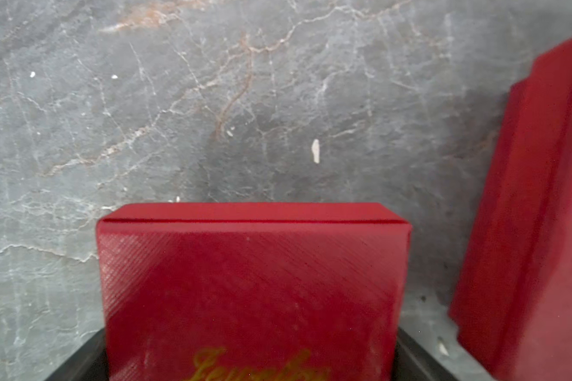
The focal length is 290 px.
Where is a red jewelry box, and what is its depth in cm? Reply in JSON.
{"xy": [249, 315], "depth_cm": 7.3}
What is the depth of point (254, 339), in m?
0.07
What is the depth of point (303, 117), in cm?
11.7
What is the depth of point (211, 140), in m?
0.12
